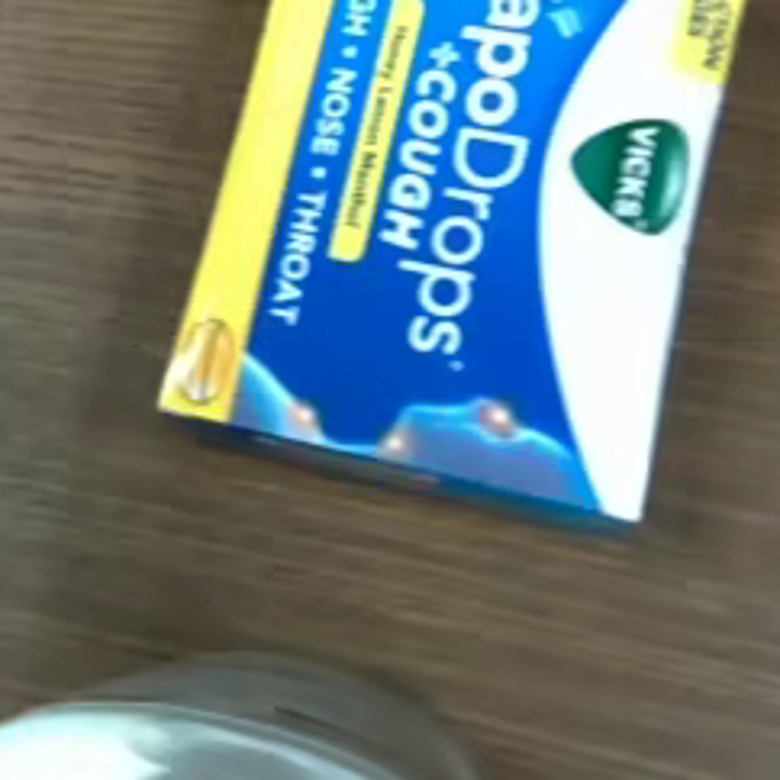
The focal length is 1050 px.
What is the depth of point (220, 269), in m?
0.177
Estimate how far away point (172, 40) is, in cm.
21.6
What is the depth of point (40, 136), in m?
0.216
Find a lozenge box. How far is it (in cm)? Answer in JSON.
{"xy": [427, 327], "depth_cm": 17.1}
